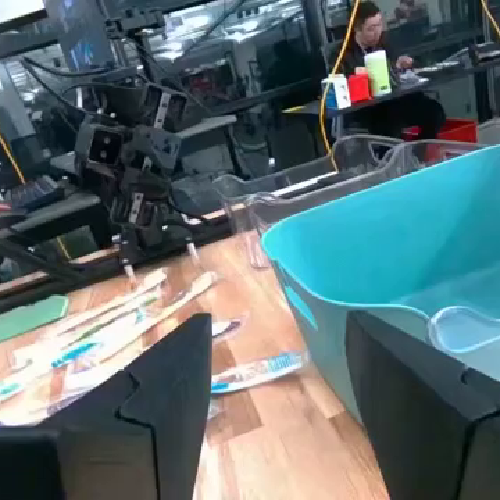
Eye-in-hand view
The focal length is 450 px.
Question: sideways offset the teal-green bin seen at (457, 264) vs gripper
Give it in cm.
Answer: right: 20

Question: How far in front of the tool tip does the teal-green bin seen at (457, 264) sit along the gripper's pointing direction, ignoring sideways offset (cm)? Digits only.
Answer: 31

